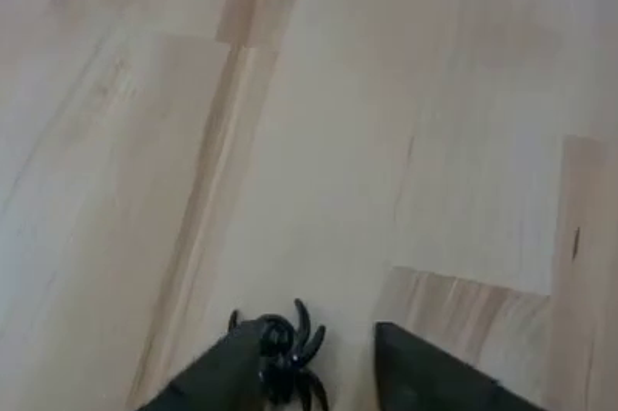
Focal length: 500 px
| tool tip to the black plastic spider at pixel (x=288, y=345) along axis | 16 mm |
